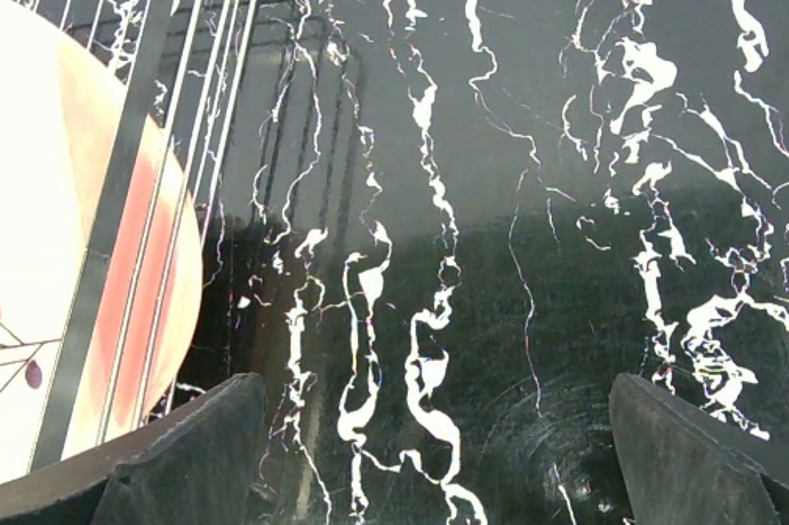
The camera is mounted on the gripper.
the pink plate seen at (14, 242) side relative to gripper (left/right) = left
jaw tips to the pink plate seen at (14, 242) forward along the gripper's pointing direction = 11.3 centimetres
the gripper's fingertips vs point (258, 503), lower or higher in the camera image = higher
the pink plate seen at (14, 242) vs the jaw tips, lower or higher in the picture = higher
